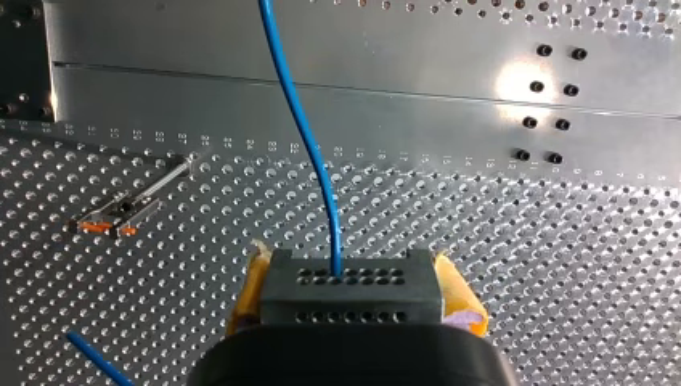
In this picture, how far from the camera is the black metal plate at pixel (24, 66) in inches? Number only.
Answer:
16.1
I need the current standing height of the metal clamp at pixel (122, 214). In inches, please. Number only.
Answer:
6.3
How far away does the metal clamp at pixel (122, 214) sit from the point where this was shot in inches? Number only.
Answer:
12.6
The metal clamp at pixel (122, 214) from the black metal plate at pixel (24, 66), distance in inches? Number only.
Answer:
7.7
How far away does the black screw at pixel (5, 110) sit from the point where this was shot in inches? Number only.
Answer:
16.4
